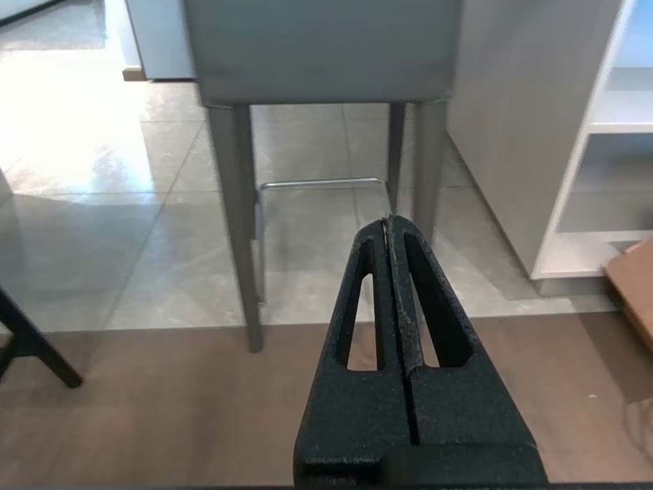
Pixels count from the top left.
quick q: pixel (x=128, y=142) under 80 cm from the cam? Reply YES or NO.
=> NO
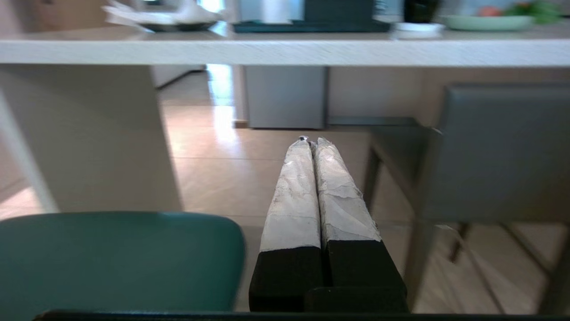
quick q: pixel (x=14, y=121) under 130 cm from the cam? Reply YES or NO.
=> YES
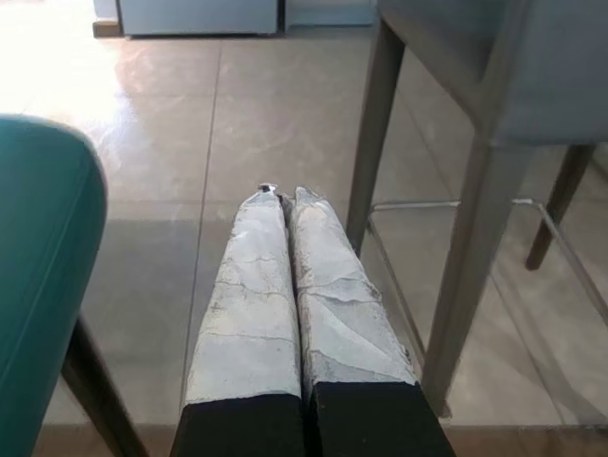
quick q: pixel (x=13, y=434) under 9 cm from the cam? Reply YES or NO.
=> NO
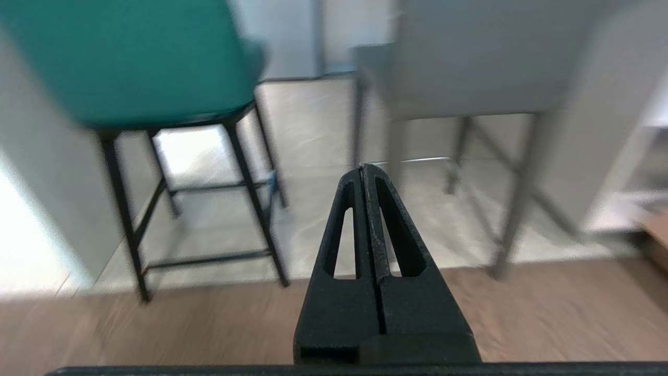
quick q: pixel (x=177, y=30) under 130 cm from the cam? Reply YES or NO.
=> YES
